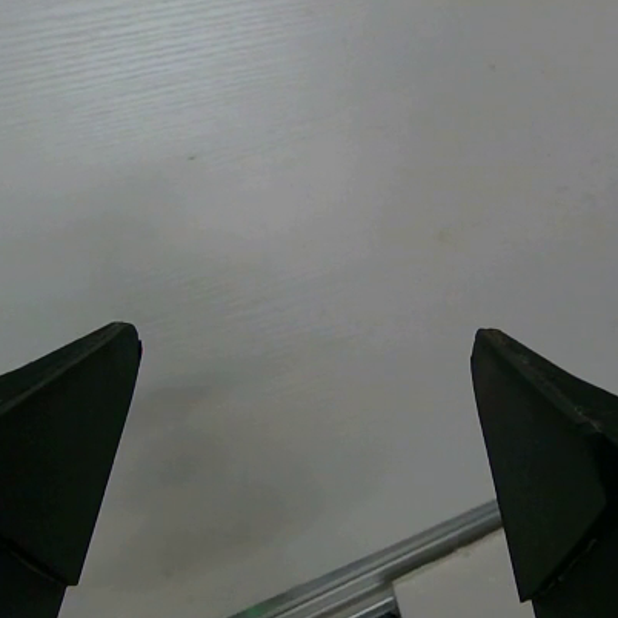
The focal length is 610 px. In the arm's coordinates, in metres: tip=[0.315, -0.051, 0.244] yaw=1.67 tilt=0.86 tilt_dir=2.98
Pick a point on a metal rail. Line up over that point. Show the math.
Metal rail: at (346, 598)
Spot straight below the gripper: (210, 273)
Offset right in the image ≈ 0.092 m
Offset up in the image ≈ -0.231 m
Image right, in the arm's axes = (cos(yaw), sin(yaw)) = (cos(1.67), sin(1.67)) = (-0.099, 0.995)
Image up, in the arm's axes = (-sin(yaw), cos(yaw)) = (-0.995, -0.099)
Move = offset right · image right + offset up · image up = 0.092 · (-0.099, 0.995) + (-0.231) · (-0.995, -0.099) = (0.221, 0.114) m
New position = tip + move = (0.315, -0.051) + (0.221, 0.114) = (0.536, 0.063) m
Length of the move = √(0.221² + 0.114²) = 0.249 m
Lined up before moving (within 0.02 m)? 0.249 ≥ 0.02, so no
